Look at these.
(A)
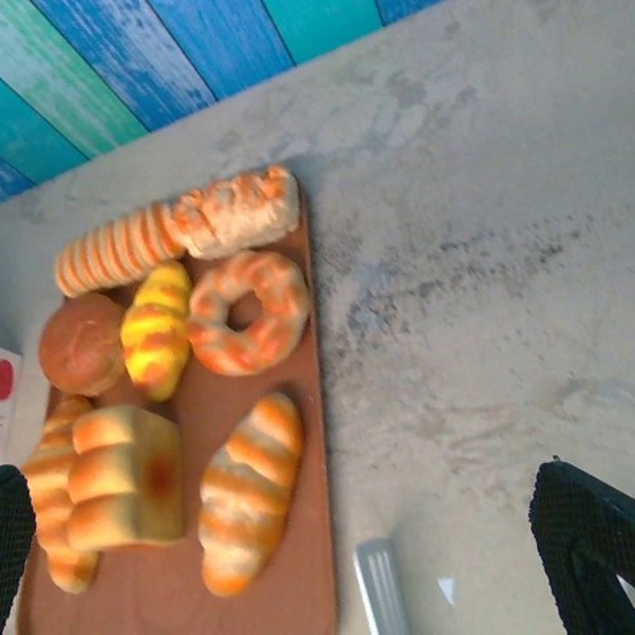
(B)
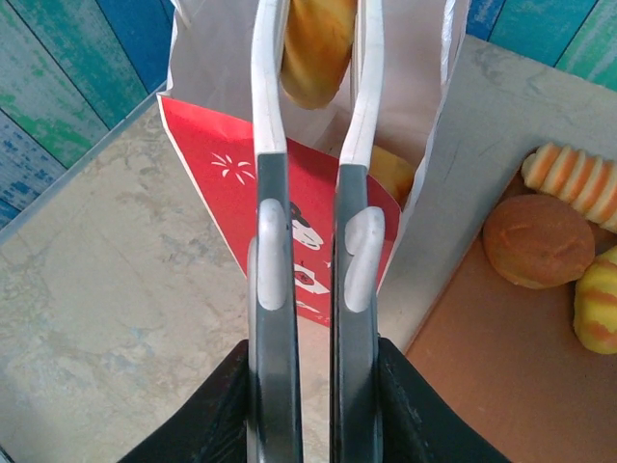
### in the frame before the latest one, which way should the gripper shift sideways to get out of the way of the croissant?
Right.

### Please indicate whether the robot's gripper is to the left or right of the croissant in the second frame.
Left.

